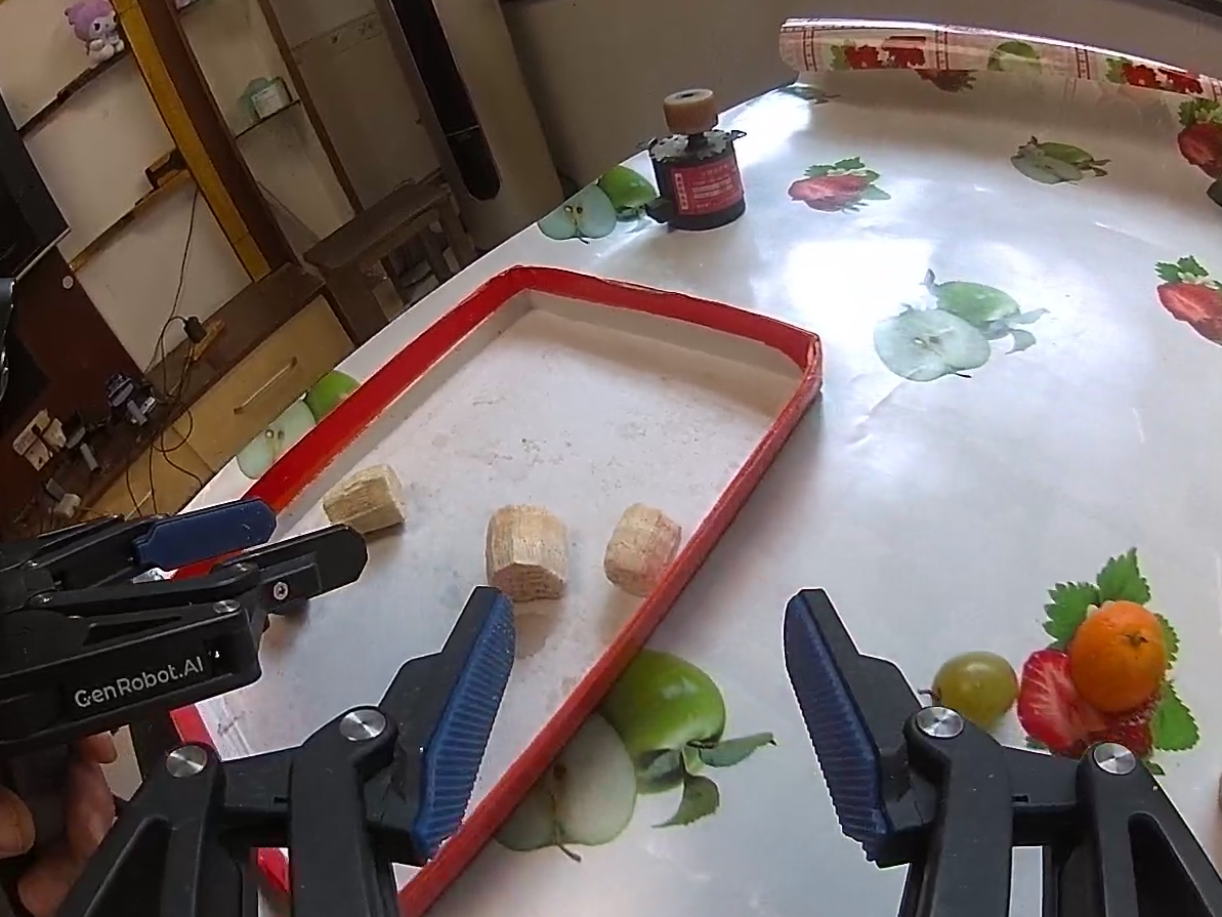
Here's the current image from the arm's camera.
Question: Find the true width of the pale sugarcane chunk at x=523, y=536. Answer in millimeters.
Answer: 31 mm

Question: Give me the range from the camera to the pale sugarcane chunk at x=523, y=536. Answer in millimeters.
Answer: 229 mm

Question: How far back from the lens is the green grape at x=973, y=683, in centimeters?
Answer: 15.9 cm

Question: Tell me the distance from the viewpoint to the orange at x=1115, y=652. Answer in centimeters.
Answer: 14.5 cm

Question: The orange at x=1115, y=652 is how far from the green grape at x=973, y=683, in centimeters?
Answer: 4.9 cm

